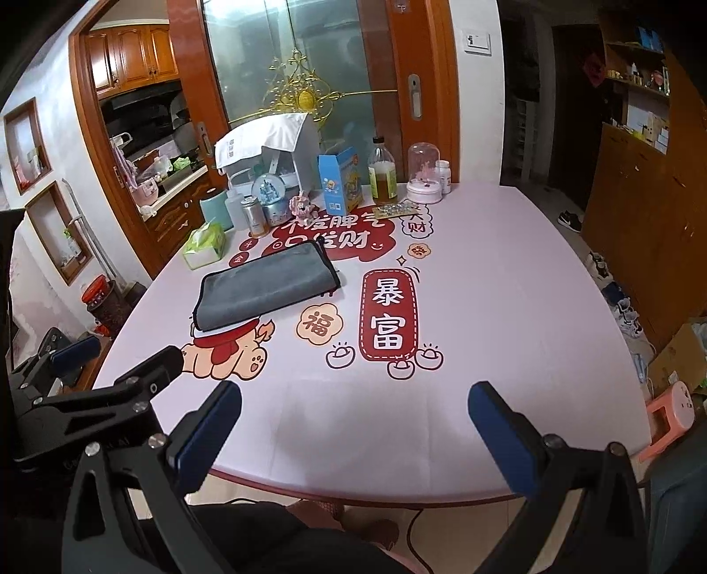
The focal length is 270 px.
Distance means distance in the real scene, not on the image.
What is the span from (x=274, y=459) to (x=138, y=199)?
66.14 inches

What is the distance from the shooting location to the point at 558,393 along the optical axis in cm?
30.2

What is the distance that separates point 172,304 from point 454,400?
2.125 ft

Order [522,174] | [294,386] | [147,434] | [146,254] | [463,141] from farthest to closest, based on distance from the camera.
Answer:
[522,174] → [146,254] → [463,141] → [294,386] → [147,434]

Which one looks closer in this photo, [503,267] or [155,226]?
[503,267]

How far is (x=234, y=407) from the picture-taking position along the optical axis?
4.13 inches

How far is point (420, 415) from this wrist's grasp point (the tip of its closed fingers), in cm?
24.3

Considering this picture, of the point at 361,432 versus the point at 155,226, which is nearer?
the point at 361,432

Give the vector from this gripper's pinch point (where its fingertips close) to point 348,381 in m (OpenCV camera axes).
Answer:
(-0.010, 0.075, 0.249)

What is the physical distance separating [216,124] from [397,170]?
70.7cm

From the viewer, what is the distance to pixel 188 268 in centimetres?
66.8

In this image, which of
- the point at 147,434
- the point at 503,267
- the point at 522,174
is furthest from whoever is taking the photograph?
the point at 522,174

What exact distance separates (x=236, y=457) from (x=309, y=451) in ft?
0.357

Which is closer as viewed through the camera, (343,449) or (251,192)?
(343,449)

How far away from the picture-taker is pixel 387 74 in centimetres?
62.5

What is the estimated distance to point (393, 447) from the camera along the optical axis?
0.304 m

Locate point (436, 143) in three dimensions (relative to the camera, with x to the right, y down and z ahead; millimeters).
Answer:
(269, -531, 754)

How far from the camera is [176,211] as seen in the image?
148.2 cm

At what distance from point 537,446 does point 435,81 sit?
92.6 cm

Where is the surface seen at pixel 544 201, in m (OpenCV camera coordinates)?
(2.031, -1.098, 2.222)

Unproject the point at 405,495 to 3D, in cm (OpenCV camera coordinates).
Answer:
(6.0, 22.7, 25.8)

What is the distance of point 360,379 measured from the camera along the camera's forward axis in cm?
38.0

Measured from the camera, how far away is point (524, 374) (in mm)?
337

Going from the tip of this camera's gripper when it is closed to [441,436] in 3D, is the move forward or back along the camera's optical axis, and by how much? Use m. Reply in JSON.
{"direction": "forward", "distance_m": 0.173}

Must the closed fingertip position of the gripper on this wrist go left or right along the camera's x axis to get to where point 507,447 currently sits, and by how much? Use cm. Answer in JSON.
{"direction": "right", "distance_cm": 5.3}

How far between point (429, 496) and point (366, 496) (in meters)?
0.075

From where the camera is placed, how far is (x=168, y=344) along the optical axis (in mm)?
473
